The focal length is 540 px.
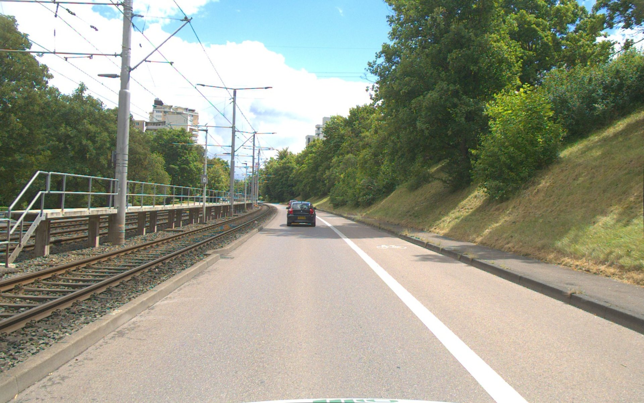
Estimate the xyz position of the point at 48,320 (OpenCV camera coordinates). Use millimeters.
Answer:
(-3566, 1497, 6937)

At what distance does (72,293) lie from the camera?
29.6 ft

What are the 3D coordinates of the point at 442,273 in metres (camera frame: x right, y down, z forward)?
(2.50, 1.55, 11.73)

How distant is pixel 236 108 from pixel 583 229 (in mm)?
38296

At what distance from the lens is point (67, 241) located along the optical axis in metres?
17.3

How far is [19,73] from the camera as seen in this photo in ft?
142

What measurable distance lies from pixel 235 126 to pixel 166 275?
38.0 m

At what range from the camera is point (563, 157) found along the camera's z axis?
68.8ft

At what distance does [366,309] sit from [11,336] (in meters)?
4.42

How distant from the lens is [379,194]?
52333 millimetres

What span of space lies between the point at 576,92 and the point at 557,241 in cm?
1740

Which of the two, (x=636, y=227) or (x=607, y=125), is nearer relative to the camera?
(x=636, y=227)

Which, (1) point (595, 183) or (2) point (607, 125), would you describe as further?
(2) point (607, 125)

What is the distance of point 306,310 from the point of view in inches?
304

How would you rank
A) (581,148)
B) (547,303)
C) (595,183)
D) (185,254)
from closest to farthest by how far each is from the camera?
(547,303)
(185,254)
(595,183)
(581,148)

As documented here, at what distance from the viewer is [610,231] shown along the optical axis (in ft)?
38.7

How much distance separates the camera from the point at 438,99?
26.6 meters

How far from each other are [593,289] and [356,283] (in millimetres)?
4049

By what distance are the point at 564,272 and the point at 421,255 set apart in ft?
17.6

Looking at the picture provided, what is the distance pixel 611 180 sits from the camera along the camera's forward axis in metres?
14.7

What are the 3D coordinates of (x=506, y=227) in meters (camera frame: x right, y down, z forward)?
(5.74, 0.90, 17.36)

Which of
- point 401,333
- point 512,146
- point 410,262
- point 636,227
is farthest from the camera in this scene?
point 512,146
